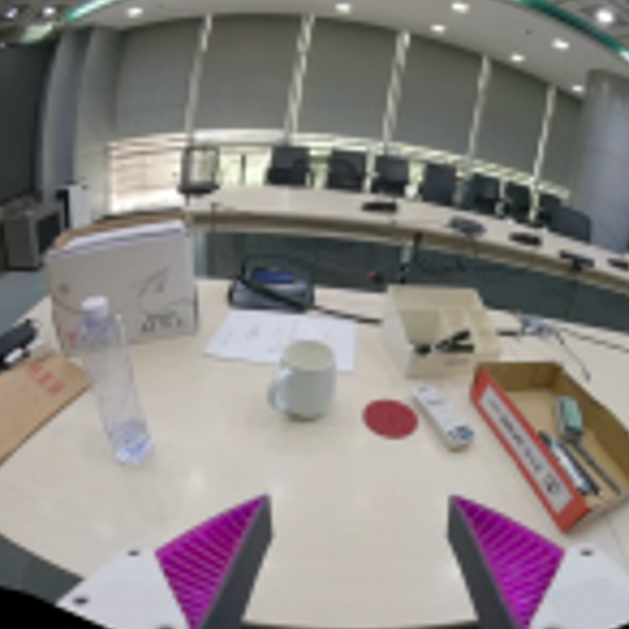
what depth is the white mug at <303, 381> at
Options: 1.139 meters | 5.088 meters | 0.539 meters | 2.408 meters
0.539 meters
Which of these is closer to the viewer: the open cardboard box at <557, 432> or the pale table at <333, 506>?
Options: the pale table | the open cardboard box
the pale table
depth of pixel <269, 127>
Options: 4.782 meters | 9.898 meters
4.782 meters
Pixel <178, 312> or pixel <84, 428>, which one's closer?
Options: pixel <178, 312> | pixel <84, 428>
pixel <84, 428>
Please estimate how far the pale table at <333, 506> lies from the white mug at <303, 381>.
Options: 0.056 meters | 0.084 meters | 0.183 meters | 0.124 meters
0.183 meters
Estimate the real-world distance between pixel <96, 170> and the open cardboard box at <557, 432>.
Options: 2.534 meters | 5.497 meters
5.497 meters
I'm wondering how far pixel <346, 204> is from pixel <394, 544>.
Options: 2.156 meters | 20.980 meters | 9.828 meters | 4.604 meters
2.156 meters
